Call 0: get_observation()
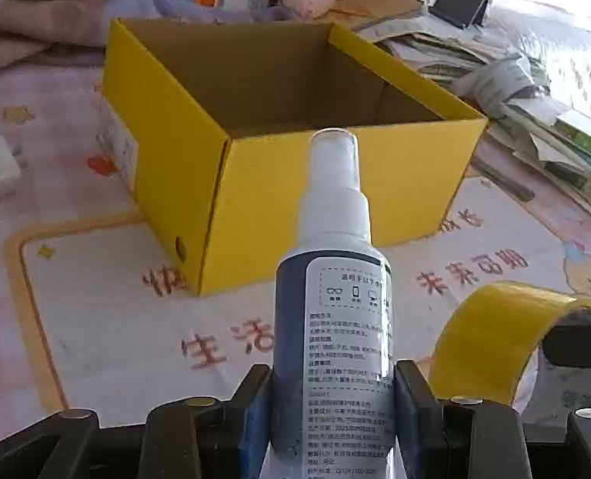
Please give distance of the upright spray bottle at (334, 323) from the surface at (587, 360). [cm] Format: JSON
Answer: {"estimate_cm": 12.5}
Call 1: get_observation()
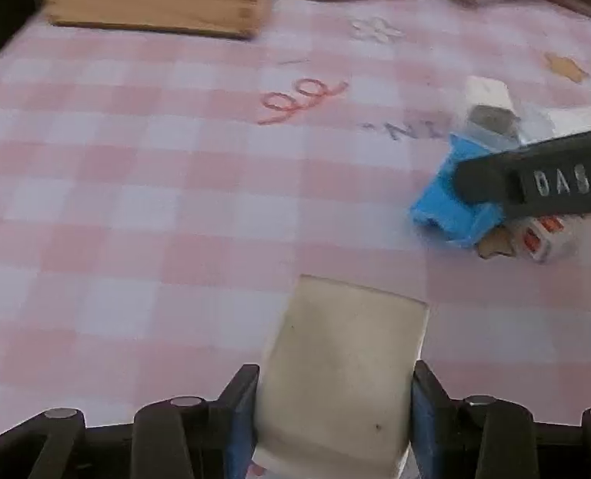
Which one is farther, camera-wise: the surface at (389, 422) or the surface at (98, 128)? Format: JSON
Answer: {"estimate": "surface at (98, 128)"}
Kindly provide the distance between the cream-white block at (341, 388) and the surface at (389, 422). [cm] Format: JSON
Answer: {"estimate_cm": 1.4}
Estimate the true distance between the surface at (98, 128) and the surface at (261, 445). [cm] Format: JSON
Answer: {"estimate_cm": 21.0}
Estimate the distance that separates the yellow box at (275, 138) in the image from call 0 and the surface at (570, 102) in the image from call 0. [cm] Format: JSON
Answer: {"estimate_cm": 121.7}
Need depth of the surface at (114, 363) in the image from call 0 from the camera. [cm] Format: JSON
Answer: {"estimate_cm": 31.9}
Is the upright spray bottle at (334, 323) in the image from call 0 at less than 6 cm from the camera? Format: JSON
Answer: {"estimate": false}
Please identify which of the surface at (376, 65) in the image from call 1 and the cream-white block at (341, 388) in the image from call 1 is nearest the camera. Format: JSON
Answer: {"estimate": "cream-white block at (341, 388) in the image from call 1"}
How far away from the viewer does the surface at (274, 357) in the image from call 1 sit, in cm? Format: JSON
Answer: {"estimate_cm": 13.7}
